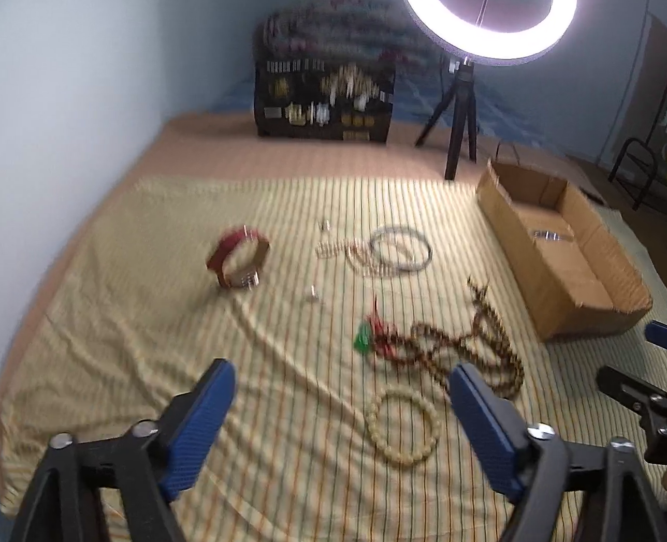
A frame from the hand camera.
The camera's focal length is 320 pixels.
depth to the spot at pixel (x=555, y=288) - 24.0 centimeters.
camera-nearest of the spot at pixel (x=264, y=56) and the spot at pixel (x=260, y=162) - The spot at pixel (x=260, y=162).
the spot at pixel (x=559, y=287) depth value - 23.6 centimeters.
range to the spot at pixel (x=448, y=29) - 34.5 centimeters.
